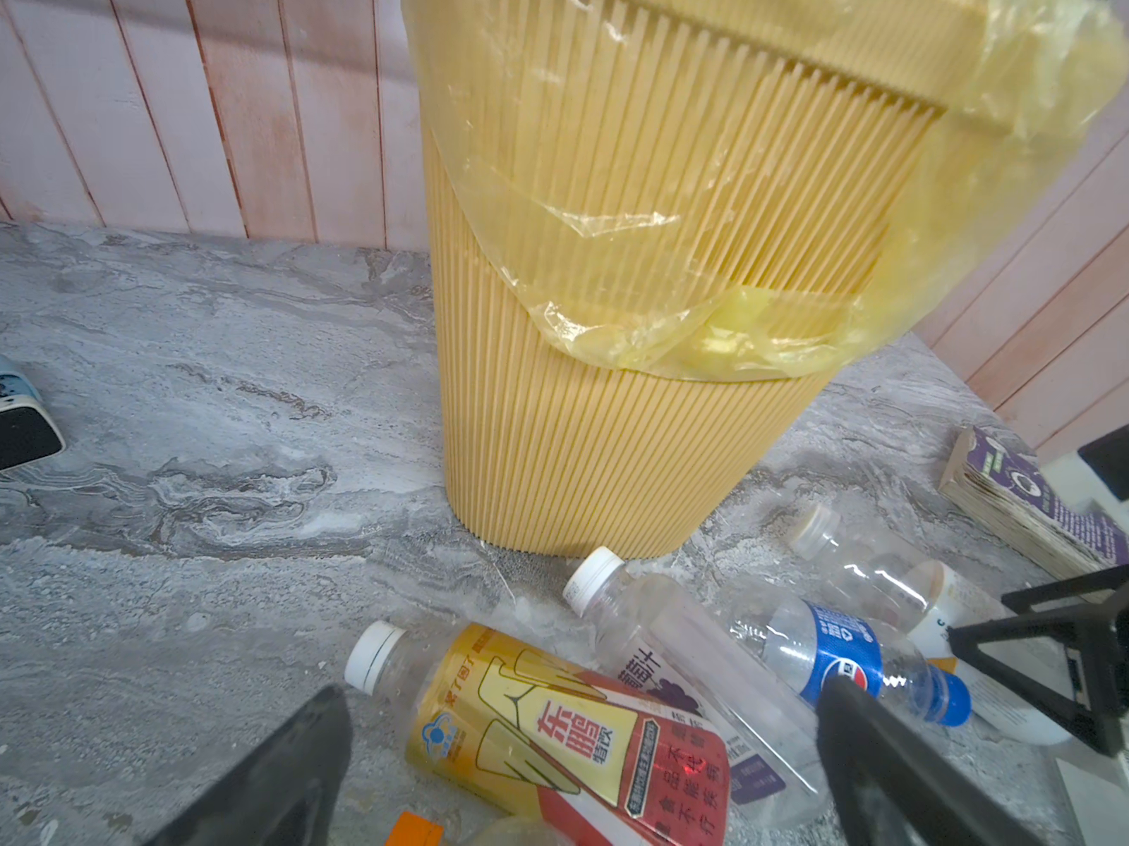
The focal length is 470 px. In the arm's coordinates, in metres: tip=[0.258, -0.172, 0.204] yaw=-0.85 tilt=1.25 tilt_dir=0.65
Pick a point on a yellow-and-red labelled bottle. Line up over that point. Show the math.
Yellow-and-red labelled bottle: pixel (538, 732)
Going straight down, the gripper lands at: (504, 822)
Gap right in the picture ≈ 0.012 m
Gap up in the picture ≈ 0.028 m
Picture right, in the arm's axes = (cos(yaw), sin(yaw)) = (cos(-0.85), sin(-0.85)) = (0.660, -0.751)
Picture up, in the arm's axes = (-sin(yaw), cos(yaw)) = (0.751, 0.660)
Move = gap right × picture right + gap up × picture up = 0.012 × (0.660, -0.751) + 0.028 × (0.751, 0.660) = (0.029, 0.009) m
New position = tip + move = (0.258, -0.172) + (0.029, 0.009) = (0.287, -0.163) m
Length of the move = √(0.029² + 0.009²) = 0.030 m
Lined up to begin with (within 0.02 m)? 0.030 ≥ 0.02, so no
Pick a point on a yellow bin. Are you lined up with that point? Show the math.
Yellow bin: pixel (698, 171)
Going straight down, the gripper lands at: (504, 822)
Gap right in the picture ≈ 0.022 m
Gap up in the picture ≈ 0.120 m
Picture right, in the arm's axes = (cos(yaw), sin(yaw)) = (cos(-0.85), sin(-0.85)) = (0.660, -0.751)
Picture up, in the arm's axes = (-sin(yaw), cos(yaw)) = (0.751, 0.660)
Move = gap right × picture right + gap up × picture up = 0.022 × (0.660, -0.751) + 0.120 × (0.751, 0.660) = (0.105, 0.063) m
New position = tip + move = (0.258, -0.172) + (0.105, 0.063) = (0.363, -0.109) m
Length of the move = √(0.105² + 0.063²) = 0.122 m
Lined up (within 0.02 m)? 0.122 ≥ 0.02, so no
